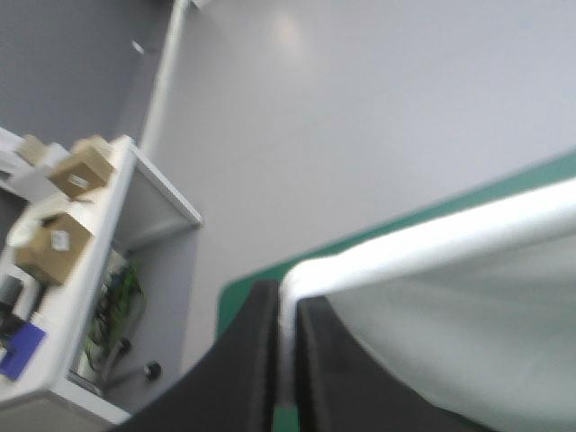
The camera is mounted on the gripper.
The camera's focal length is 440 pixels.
What's the depth of point 107,362 in this frame in centimeters? Round it. Number only.
207
Point 207,221 is how far from the camera in centimeters? Round it. Number only.
240
checking depth order, point 100,403 or point 194,266 nearer the camera?
point 100,403
Kindly provide the distance between point 20,346 and point 207,221. Measure in centimeters. Round it. Number only.
116
Which is more close to camera, point 20,346 or point 183,395?
point 183,395
Give me the depth of point 65,16. Measure in centimeters. Round it. Number only.
372
